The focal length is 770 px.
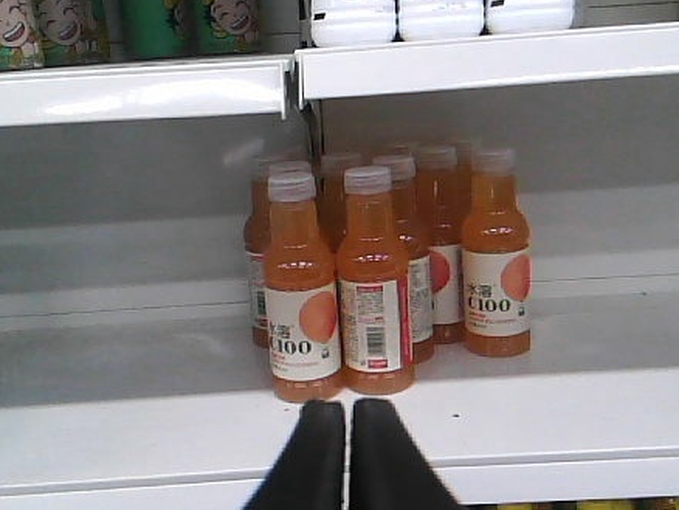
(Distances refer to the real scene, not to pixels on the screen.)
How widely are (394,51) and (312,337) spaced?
0.27 meters

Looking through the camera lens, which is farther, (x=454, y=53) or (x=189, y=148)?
(x=189, y=148)

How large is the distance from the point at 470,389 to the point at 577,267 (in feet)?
0.93

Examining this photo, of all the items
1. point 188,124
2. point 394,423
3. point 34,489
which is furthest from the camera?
point 188,124

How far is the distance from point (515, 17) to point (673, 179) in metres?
0.40

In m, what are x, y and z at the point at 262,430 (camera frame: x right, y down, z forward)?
(-0.063, 0.144, 0.628)

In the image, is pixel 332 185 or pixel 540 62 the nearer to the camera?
pixel 540 62

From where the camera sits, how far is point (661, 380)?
66.7 centimetres

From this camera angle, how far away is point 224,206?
864 millimetres

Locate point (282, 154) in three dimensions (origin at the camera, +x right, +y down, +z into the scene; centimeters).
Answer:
(-6.3, -11.1, 84.9)

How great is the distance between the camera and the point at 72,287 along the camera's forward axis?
2.905 feet

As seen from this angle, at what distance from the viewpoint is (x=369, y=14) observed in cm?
55.2

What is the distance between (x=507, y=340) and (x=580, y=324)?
0.12m

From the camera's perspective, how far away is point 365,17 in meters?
0.55

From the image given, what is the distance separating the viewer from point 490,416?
2.049 feet

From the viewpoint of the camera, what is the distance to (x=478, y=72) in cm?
47.4

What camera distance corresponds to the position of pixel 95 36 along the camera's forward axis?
0.73 m

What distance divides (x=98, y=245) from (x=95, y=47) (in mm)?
241

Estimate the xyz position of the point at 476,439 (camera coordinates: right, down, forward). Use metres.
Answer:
(0.106, 0.143, 0.591)

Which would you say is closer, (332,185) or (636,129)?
(332,185)

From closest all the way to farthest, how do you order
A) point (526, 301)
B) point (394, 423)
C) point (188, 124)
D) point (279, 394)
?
point (394, 423) → point (279, 394) → point (526, 301) → point (188, 124)

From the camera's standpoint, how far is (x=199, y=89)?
18.97 inches

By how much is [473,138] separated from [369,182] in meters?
0.25
